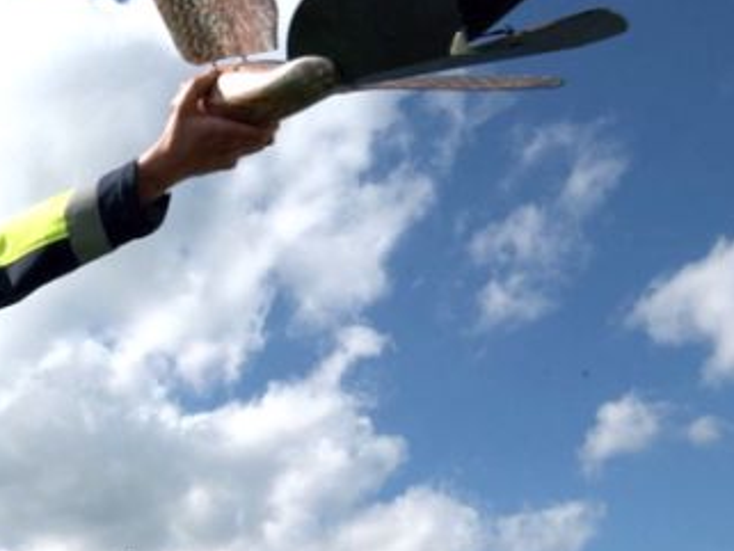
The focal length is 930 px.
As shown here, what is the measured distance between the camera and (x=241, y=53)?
2.22m

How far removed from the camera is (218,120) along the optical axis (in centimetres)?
203

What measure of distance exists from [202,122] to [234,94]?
91 mm

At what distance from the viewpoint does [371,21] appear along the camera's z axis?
2017 mm

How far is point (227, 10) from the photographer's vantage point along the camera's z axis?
2.24 m

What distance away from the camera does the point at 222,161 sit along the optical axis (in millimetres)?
2085

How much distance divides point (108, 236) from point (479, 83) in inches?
40.1

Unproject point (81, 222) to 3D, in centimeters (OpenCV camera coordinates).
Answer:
(-65, -13, 204)

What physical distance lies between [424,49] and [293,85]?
0.93ft

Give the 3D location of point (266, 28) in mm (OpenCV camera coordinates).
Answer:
(-241, -583, 2197)

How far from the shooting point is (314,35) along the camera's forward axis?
2.02 m

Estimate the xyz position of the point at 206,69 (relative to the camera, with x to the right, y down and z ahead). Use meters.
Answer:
(-0.37, -0.47, 2.11)

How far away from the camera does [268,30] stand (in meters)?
2.20

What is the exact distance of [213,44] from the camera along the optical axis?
2.26 metres

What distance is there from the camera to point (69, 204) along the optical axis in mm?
2060
